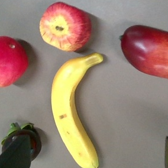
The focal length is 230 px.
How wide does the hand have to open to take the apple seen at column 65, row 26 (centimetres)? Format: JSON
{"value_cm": 7.1}
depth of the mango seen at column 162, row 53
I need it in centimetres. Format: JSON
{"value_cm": 29.6}
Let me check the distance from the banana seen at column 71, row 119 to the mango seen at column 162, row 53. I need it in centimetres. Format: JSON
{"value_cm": 17.3}
